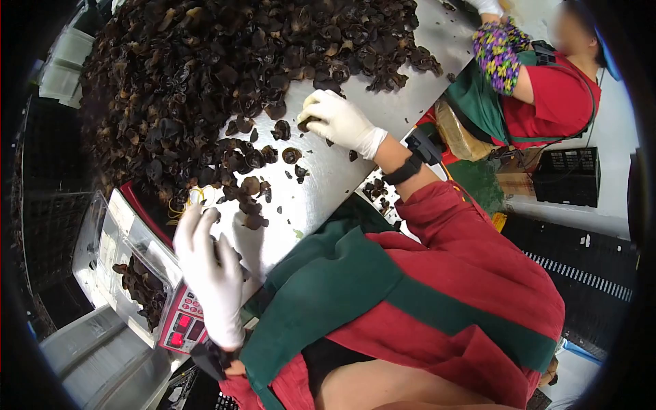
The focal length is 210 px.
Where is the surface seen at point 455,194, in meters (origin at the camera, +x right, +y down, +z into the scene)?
(0.205, -0.010, 0.283)

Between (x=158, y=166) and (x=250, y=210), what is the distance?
0.660 ft

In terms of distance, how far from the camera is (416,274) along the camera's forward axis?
17.9 centimetres

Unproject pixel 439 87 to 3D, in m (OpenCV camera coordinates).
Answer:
(0.280, -0.276, 0.400)

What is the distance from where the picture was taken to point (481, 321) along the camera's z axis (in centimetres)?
11.5

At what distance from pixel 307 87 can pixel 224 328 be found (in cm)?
43.0

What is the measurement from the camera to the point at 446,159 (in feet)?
2.85

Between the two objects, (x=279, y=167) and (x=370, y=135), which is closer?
(x=370, y=135)

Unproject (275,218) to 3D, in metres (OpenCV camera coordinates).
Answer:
(-0.089, 0.033, 0.375)

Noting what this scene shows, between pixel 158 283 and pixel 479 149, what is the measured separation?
1019 mm

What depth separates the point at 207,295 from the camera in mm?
207

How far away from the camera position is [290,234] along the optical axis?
381mm

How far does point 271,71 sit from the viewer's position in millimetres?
332

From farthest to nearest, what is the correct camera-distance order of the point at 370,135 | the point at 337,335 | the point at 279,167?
the point at 279,167
the point at 370,135
the point at 337,335

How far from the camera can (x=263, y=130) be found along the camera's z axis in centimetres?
36.2

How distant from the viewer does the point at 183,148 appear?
0.31 meters

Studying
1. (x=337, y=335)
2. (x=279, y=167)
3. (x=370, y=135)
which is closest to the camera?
(x=337, y=335)

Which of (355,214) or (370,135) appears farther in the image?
(355,214)

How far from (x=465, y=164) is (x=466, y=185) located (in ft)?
0.55

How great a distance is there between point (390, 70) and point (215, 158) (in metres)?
0.39

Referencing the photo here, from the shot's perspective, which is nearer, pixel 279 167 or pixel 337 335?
pixel 337 335

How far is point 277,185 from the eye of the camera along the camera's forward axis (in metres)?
0.37

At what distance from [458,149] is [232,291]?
878 mm
